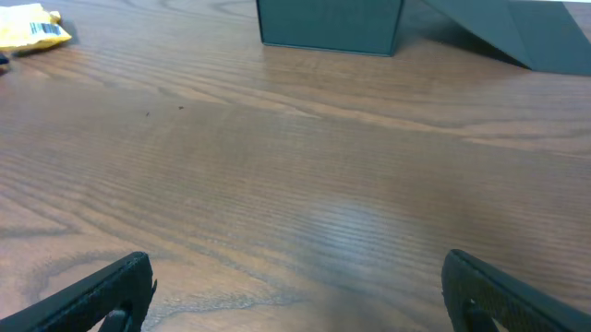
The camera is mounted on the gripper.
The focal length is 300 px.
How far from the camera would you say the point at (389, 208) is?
Around 24.6 centimetres.
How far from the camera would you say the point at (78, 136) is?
Around 32.0 centimetres.
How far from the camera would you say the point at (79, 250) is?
Around 23.4 centimetres.
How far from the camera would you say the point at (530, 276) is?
Around 20.6 centimetres.
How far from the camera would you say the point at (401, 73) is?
Around 36.5 centimetres.
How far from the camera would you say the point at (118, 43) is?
Around 44.6 centimetres.
